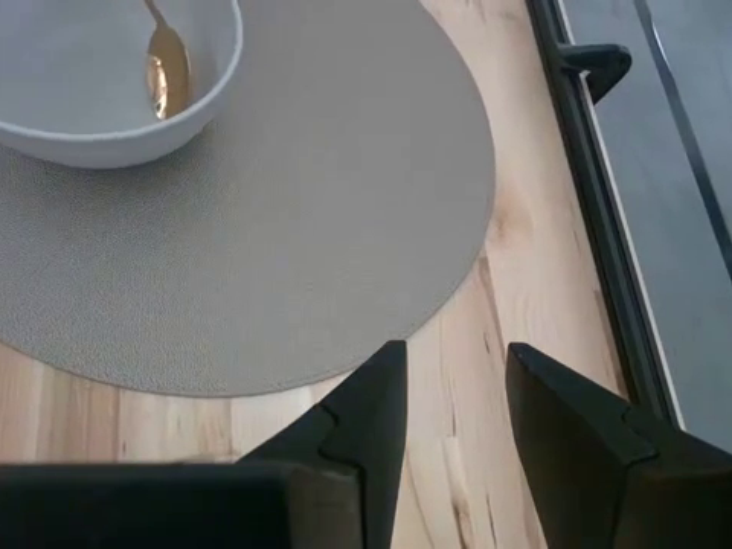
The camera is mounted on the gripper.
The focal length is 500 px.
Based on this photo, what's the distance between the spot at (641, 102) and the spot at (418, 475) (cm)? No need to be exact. 235 cm
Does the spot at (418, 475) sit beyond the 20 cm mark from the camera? Yes
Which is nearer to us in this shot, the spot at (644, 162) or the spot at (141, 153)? The spot at (141, 153)
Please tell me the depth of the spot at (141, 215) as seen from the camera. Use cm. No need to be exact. 30 cm
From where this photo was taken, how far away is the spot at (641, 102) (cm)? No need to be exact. 212 cm
